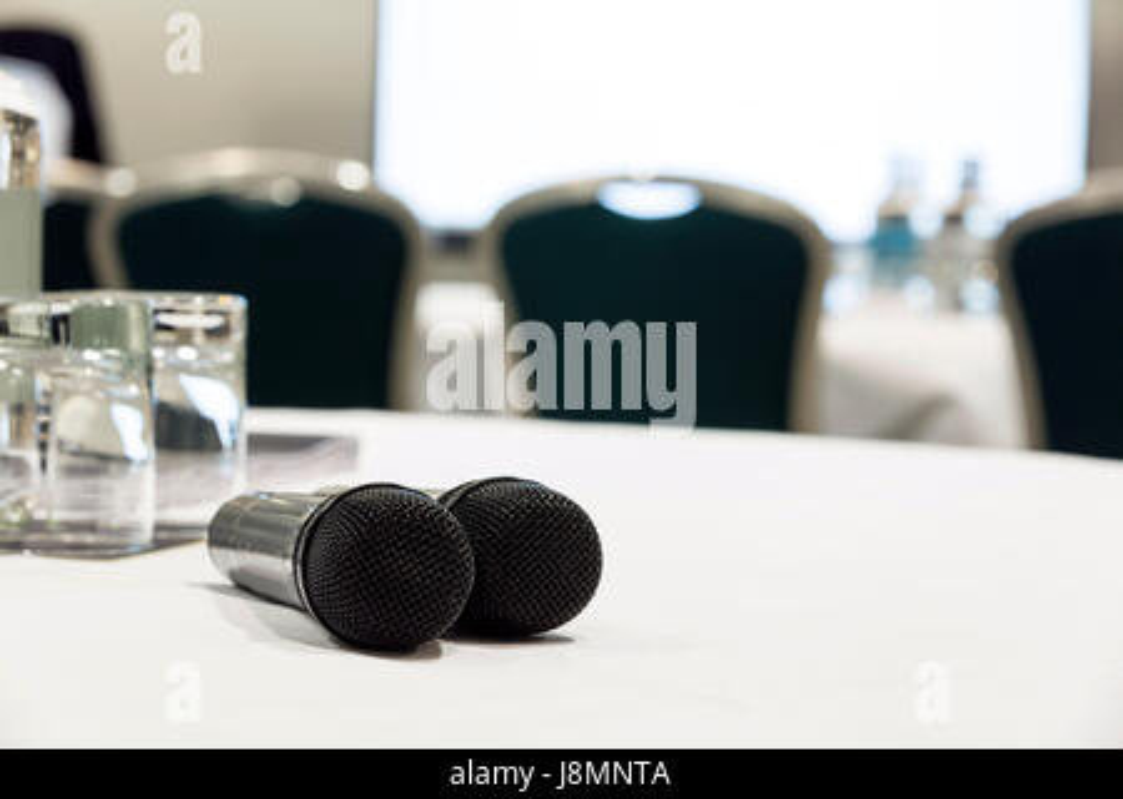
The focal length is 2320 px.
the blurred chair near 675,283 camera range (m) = 2.9
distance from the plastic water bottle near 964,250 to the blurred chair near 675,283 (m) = 0.9
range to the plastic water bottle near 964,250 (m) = 3.6
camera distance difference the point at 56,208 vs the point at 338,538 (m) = 1.8
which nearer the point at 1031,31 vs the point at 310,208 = point at 310,208
